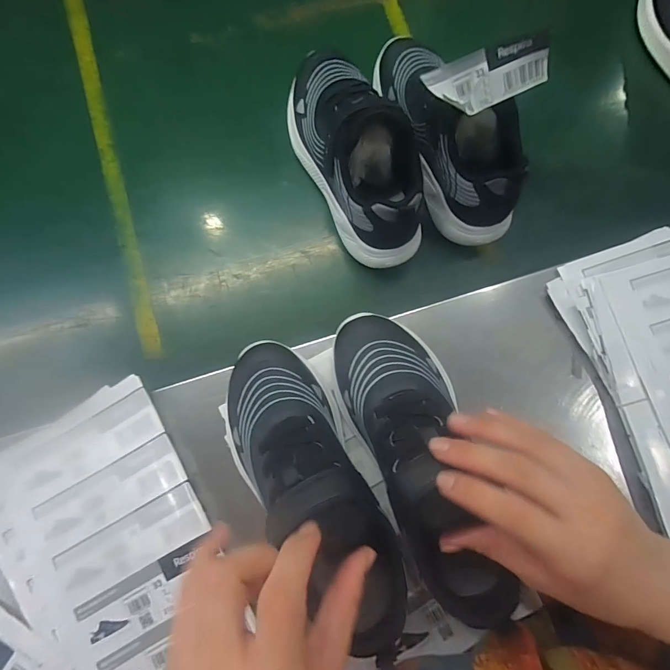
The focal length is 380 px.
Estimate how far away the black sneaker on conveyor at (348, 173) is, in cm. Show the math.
Edge pixels: (308, 55), (413, 256)
Physical size ≈ 21.3 cm
Size in the image = sqrt((413 - 308)^2 + (256 - 55)^2) = 227 px
Depth = focal length * physical size / size in the image = 380 * 21.3 / 227 = 35.7 cm
